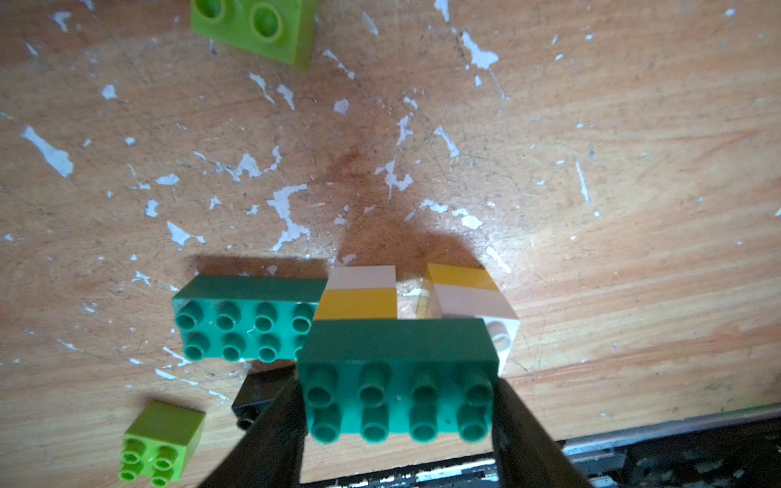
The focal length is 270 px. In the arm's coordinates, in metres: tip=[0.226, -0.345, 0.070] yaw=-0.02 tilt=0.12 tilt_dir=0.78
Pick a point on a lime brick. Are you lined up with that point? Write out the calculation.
Lime brick: pixel (164, 434)
Going straight down, the gripper lands at: (395, 392)
Error right in the image ≈ -0.127 m
Error up in the image ≈ -0.072 m
Image right, in the arm's axes = (cos(yaw), sin(yaw)) = (cos(-0.02), sin(-0.02)) = (1.000, -0.020)
Image up, in the arm's axes = (-sin(yaw), cos(yaw)) = (0.020, 1.000)
Move = error right × image right + error up × image up = -0.127 × (1.000, -0.020) + (-0.072) × (0.020, 1.000) = (-0.128, -0.069) m
Goal = tip + move = (0.226, -0.345) + (-0.128, -0.069) = (0.098, -0.414) m
Length of the move = √((-0.128)² + (-0.069)²) = 0.145 m
Lined up (within 0.02 m)? 0.145 ≥ 0.02, so no
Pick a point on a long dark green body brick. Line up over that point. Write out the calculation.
Long dark green body brick: pixel (242, 317)
Going straight down, the gripper lands at: (395, 392)
Error right in the image ≈ -0.066 m
Error up in the image ≈ 0.005 m
Image right, in the arm's axes = (cos(yaw), sin(yaw)) = (cos(-0.02), sin(-0.02)) = (1.000, -0.020)
Image up, in the arm's axes = (-sin(yaw), cos(yaw)) = (0.020, 1.000)
Move = error right × image right + error up × image up = -0.066 × (1.000, -0.020) + 0.005 × (0.020, 1.000) = (-0.066, 0.006) m
Goal = tip + move = (0.226, -0.345) + (-0.066, 0.006) = (0.160, -0.339) m
Length of the move = √((-0.066)² + 0.006²) = 0.066 m
Already lined up (within 0.02 m)? 0.066 ≥ 0.02, so no
